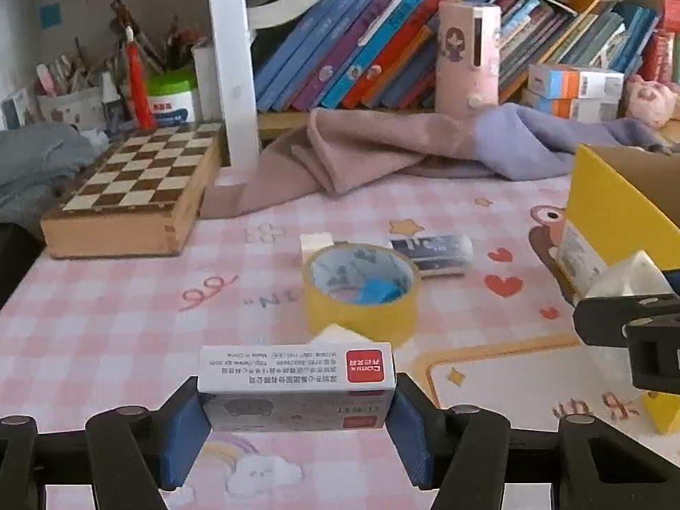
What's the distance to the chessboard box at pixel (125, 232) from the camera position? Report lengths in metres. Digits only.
0.491
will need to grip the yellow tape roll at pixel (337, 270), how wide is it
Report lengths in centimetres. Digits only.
8.2
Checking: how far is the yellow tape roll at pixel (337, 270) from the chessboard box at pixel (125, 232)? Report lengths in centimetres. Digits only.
21.2
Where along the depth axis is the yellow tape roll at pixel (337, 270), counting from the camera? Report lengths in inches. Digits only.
16.9
